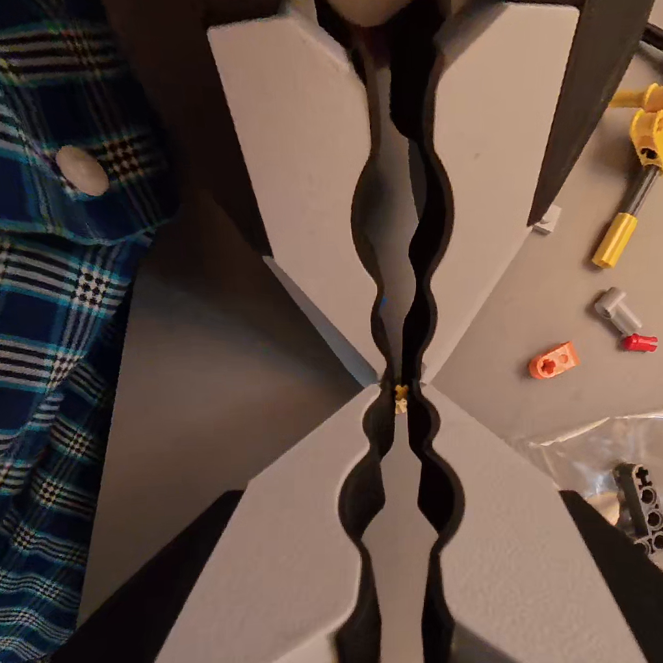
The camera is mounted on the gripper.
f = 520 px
Measured from the camera, the spot at pixel [76, 218] is 12.2 cm away.
distance from the spot at pixel [209, 266] to the spot at pixel [296, 337] is roughly 3.4 cm
Between the spot at pixel [439, 91] and the spot at pixel [209, 266], the more distant from the lens is the spot at pixel [209, 266].
The depth of the spot at pixel [174, 361] is 17.9 cm.
The range from the camera to the spot at pixel [442, 103] is 10.7 cm.
The z-distance from the camera to the spot at pixel [296, 337] is 17.7 cm.
The z-distance from the camera to the spot at pixel [498, 324] is 17.4 cm.
